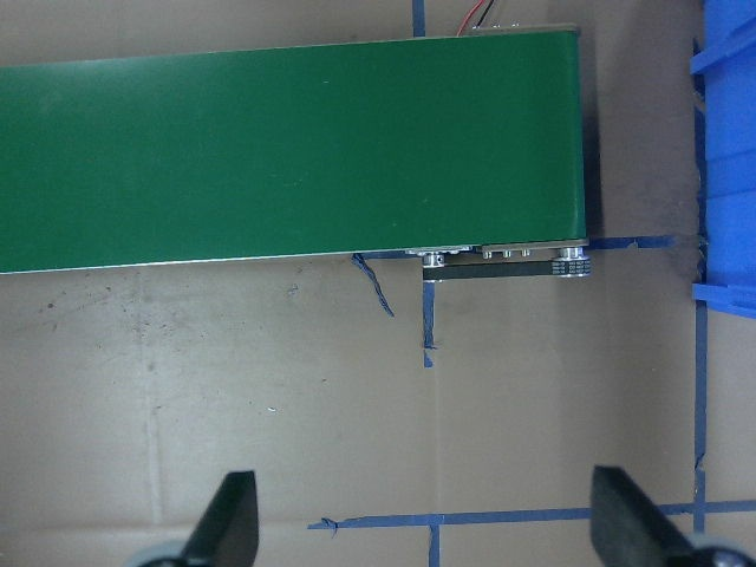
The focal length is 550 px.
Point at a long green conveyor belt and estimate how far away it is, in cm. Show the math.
Position in the image: (416, 142)
Opposite edges: (282, 49), (294, 254)
Apparent span = sqrt((294 - 282)**2 + (254 - 49)**2) = 205 px
True span ~ 14.8 cm
Depth = focal length * true span / apparent span = 550 * 14.8 / 205 = 39.7 cm
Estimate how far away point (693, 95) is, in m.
0.466
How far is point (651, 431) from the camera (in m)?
0.486
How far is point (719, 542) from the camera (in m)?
0.493
